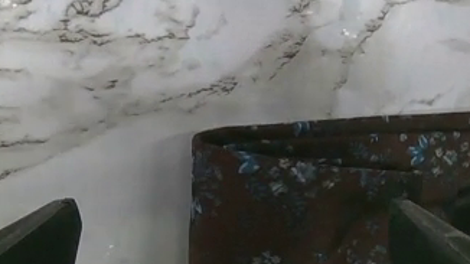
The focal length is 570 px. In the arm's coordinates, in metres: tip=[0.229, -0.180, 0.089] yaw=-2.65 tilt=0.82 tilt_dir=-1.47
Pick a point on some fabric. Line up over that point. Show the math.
Fabric: at (289, 261)
Going straight down, the gripper lands at: (160, 166)
Offset right in the image ≈ 0.027 m
Offset up in the image ≈ -0.024 m
Image right, in the arm's axes = (cos(yaw), sin(yaw)) = (cos(-2.65), sin(-2.65)) = (-0.882, -0.472)
Image up, in the arm's axes = (-sin(yaw), cos(yaw)) = (0.472, -0.882)
Move = offset right × image right + offset up × image up = 0.027 × (-0.882, -0.472) + (-0.024) × (0.472, -0.882) = (-0.035, 0.008) m
Target = tip + move = (0.229, -0.180) + (-0.035, 0.008) = (0.194, -0.172) m
Length of the move = √((-0.035)² + 0.008²) = 0.036 m
Already lined up (within 0.02 m)? 0.036 ≥ 0.02, so no
